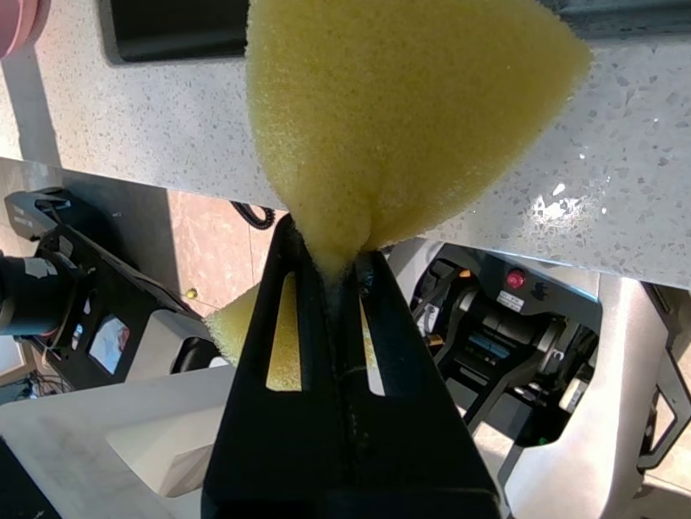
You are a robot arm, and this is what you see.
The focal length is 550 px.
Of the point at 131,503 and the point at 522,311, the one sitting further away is the point at 522,311.
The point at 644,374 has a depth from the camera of 888 millimeters.
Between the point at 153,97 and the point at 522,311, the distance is 742 millimeters.
